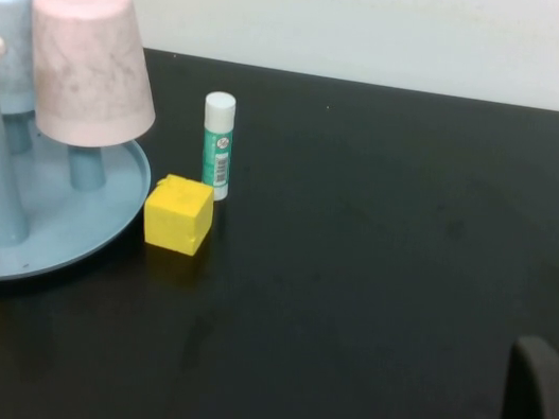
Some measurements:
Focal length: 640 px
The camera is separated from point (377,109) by 544mm.
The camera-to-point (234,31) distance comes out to 568mm.
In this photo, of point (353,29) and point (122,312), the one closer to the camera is point (122,312).
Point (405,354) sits 361mm from the camera.
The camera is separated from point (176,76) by 537mm.
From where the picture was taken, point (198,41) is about 578mm away.
